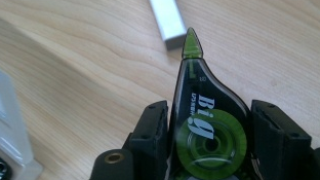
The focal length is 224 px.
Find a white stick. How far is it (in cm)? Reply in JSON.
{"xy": [165, 9], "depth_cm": 17.1}
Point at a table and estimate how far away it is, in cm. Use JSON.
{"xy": [305, 40], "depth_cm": 18.3}
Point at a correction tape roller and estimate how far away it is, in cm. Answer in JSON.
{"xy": [209, 137], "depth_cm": 8.8}
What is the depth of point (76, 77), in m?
0.180
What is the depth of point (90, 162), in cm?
16.1
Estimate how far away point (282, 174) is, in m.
0.072
